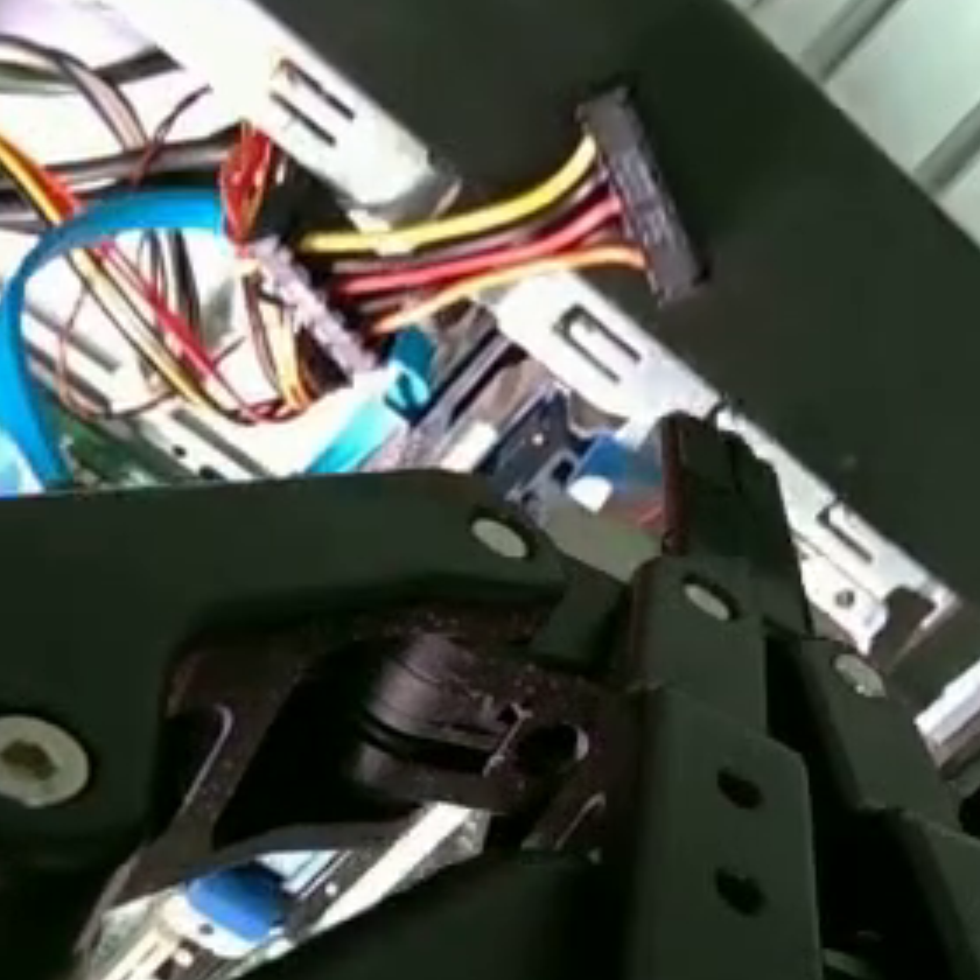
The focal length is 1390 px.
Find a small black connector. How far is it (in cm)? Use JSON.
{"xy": [610, 120], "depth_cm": 15.0}
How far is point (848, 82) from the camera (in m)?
0.33
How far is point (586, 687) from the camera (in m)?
0.11
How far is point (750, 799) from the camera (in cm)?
9.5
